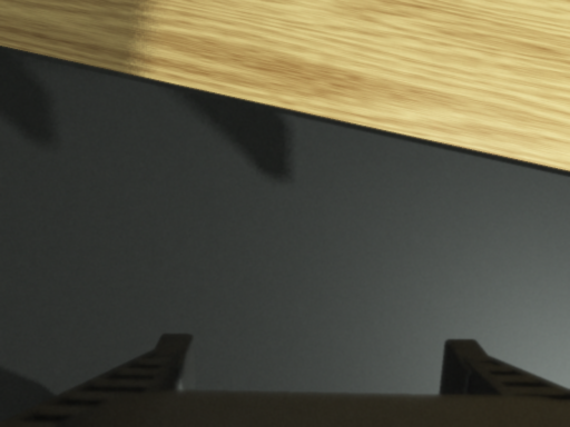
Seen from the camera, the spot at pixel [566, 244] lies at a depth of 15.6 cm.
From the lens, the spot at pixel [297, 369] is about 17.5 cm away.
In this image, the depth of the spot at pixel [500, 324] is roughly 16.4 cm.
The estimated distance from the spot at pixel [150, 331] to the spot at pixel [320, 370] is 6.6 cm.
From the lens, the spot at pixel [164, 117] is about 16.5 cm away.
